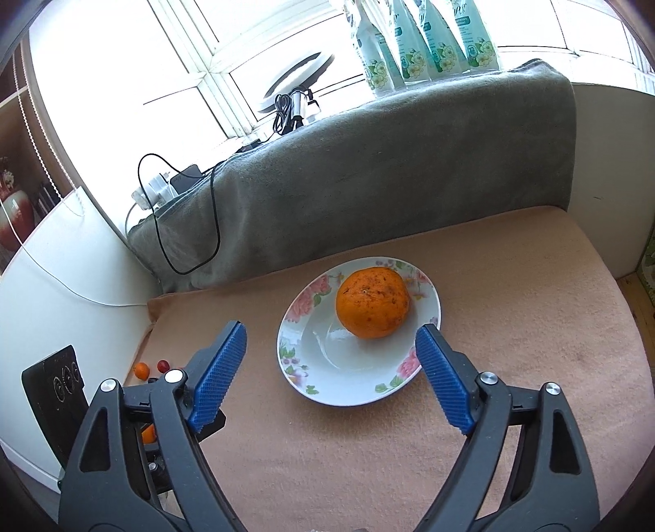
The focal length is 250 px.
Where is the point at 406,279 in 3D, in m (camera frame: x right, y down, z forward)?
(0.084, 0.023, 0.266)

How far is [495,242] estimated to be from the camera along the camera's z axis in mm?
257

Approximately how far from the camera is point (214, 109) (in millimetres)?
872

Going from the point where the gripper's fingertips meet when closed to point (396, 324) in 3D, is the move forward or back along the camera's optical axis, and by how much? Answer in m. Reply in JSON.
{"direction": "forward", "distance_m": 0.101}

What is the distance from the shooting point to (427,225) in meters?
0.312

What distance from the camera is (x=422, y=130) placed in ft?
0.736

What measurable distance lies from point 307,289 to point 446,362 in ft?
0.811

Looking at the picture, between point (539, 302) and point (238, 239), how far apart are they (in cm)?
38.7

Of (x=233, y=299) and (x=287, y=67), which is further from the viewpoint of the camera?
(x=287, y=67)

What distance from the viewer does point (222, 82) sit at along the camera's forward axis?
0.824 meters

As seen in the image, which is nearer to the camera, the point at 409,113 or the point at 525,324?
the point at 525,324

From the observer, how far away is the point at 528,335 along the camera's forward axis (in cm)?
17.3

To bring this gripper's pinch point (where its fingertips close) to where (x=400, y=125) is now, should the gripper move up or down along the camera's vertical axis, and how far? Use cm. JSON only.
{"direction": "up", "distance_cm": 17.3}

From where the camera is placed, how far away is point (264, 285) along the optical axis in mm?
403

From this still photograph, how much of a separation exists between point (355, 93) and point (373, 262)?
2.586 ft

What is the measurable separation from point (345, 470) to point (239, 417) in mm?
149

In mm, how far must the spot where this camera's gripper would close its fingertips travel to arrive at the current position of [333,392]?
117

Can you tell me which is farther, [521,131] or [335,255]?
[335,255]

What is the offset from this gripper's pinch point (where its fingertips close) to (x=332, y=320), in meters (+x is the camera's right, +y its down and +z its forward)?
(0.003, 0.037, 0.164)

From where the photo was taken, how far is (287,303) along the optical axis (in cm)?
35.4

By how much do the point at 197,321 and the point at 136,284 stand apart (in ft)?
0.748

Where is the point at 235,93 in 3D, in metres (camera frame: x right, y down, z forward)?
(-0.410, -0.721, 0.878)

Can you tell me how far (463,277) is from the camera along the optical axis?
0.254m

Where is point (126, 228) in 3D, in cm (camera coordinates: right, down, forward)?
(-48.3, -7.3, 45.8)

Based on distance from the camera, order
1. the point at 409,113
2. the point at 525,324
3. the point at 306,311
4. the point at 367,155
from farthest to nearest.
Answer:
the point at 306,311 > the point at 367,155 > the point at 409,113 > the point at 525,324

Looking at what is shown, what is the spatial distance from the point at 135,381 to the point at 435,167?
65.6cm

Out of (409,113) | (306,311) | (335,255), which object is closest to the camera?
(409,113)
